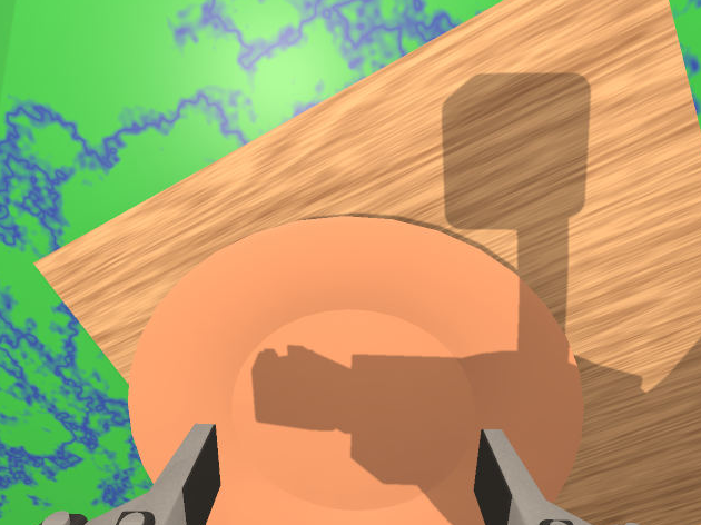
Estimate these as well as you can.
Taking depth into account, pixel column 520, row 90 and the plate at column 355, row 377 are 13.4 cm apart.
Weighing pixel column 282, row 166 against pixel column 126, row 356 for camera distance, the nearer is pixel column 282, row 166.
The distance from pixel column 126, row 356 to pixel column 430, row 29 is 18.9 cm.
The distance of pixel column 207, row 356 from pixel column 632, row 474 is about 21.1 cm.
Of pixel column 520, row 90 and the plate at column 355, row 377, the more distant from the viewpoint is the plate at column 355, row 377.
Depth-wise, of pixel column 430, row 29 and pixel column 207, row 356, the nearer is pixel column 430, row 29.
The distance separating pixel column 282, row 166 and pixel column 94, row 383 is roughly 14.3 cm.
